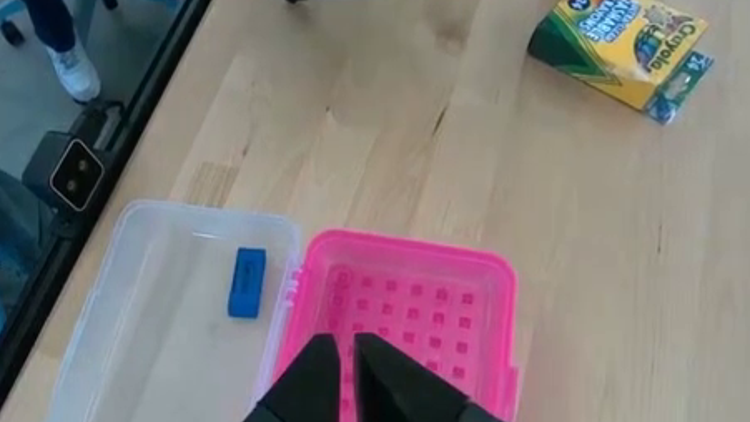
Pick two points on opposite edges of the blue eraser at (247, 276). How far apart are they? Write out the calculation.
True size ≈ 5.1 cm
Edge pixels: (242, 318), (251, 247)
Size in pixels = √((251 − 242)² + (318 − 247)²) = 72 px
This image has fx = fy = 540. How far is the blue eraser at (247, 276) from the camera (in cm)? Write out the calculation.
Depth = focal length × true size ÷ size in pixels = 540 × 5.1 ÷ 72 = 38.2 cm
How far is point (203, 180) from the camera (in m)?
0.424
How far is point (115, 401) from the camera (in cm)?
36.6
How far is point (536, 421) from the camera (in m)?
0.328
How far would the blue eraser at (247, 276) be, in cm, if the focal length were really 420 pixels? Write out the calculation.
Depth = focal length × true size ÷ size in pixels = 420 × 5.1 ÷ 72 = 29.8 cm
